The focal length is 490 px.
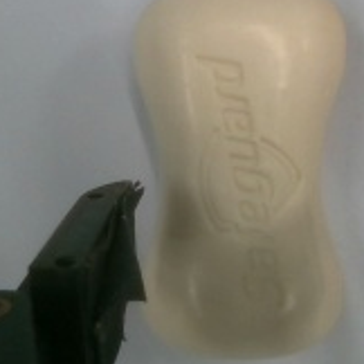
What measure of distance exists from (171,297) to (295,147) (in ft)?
0.155

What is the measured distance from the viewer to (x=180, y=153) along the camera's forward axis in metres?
0.116

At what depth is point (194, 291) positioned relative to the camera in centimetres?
11.8

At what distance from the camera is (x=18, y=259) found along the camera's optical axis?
0.150m

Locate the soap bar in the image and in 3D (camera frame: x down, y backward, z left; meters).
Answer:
(243, 156), at (-0.006, -0.113, -0.015)

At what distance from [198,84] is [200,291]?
49 millimetres

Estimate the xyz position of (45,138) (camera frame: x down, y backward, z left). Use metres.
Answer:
(-0.013, -0.144, 0.039)

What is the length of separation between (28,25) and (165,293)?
83 millimetres

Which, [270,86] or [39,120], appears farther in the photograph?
[39,120]

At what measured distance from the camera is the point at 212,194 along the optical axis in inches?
4.52

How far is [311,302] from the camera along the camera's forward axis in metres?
0.118

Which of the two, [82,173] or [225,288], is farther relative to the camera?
[82,173]

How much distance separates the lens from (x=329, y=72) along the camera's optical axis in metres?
0.115

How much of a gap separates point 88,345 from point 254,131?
6.2cm

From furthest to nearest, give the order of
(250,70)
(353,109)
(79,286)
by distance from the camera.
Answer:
(353,109) → (250,70) → (79,286)

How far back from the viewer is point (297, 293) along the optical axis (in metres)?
0.117

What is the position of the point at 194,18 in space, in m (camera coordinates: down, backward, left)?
(-0.037, -0.112, -0.003)

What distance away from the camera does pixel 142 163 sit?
0.144 metres
